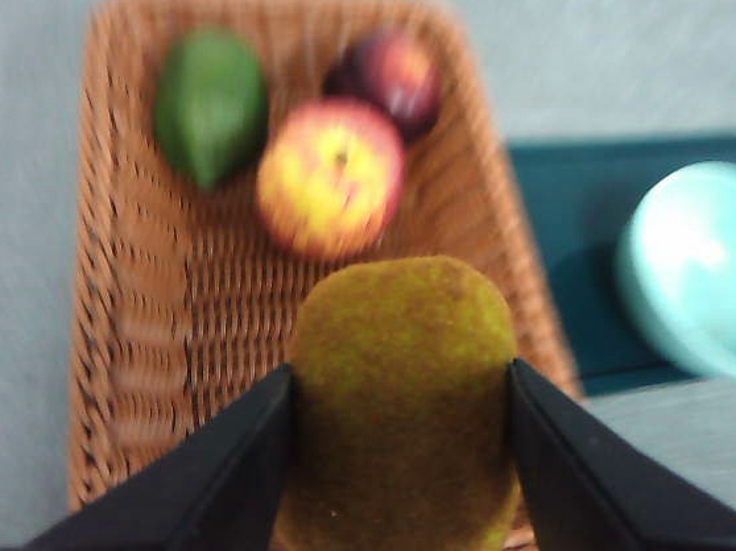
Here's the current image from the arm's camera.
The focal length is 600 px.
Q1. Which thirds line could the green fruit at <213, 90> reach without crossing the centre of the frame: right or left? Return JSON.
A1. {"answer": "left"}

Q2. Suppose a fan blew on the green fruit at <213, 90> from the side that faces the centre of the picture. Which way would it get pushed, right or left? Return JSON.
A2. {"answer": "left"}

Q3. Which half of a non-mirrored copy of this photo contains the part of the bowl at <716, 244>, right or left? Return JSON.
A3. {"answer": "right"}

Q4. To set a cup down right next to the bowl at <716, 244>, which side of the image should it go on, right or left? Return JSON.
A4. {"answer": "right"}

